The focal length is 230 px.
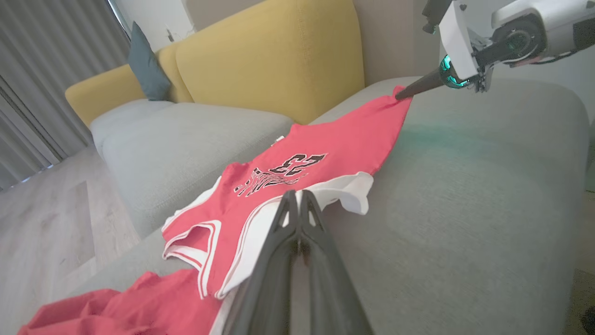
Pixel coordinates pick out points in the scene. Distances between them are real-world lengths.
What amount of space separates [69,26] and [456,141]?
152.26 inches

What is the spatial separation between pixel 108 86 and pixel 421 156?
281.3 cm

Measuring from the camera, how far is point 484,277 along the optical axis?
0.215m

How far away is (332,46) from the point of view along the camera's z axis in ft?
2.297

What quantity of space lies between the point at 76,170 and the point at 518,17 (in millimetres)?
3015

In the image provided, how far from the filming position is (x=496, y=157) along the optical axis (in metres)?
0.324

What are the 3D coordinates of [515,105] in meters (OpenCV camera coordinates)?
(0.419, -0.140, 0.420)

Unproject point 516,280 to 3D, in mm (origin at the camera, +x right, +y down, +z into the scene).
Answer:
(213, 100, 210)

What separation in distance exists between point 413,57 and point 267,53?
484 millimetres

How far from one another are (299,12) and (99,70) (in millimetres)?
3302

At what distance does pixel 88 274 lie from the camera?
2.942 feet

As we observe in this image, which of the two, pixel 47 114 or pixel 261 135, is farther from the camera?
pixel 47 114

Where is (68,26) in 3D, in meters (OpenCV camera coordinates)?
(-2.599, -1.708, 2.375)

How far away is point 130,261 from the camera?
0.351 metres

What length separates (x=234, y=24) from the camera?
2.730ft

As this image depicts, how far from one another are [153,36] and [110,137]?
5.261 feet

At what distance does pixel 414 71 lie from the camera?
0.767 metres

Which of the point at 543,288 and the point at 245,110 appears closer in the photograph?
the point at 543,288

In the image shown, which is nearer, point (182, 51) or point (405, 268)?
point (405, 268)

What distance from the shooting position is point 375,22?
0.758 meters

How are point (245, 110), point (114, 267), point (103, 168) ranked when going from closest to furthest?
1. point (114, 267)
2. point (245, 110)
3. point (103, 168)

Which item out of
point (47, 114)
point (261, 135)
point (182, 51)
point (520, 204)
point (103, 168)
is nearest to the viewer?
point (520, 204)

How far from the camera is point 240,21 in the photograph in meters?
0.805
